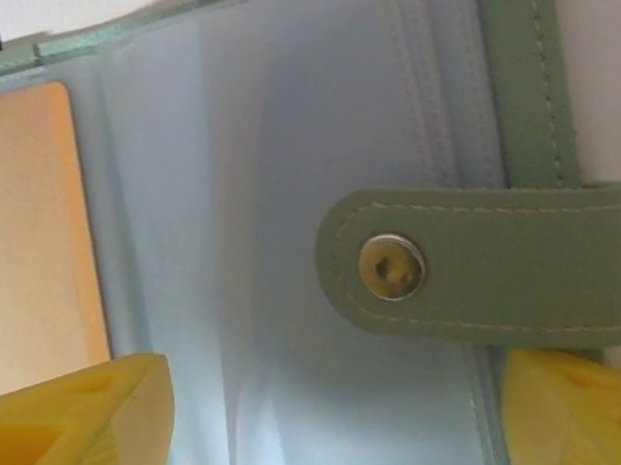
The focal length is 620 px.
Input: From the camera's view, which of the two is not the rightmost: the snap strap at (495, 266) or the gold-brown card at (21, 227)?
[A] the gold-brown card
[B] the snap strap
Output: A
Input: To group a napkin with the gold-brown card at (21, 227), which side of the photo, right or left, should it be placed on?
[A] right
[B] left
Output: B
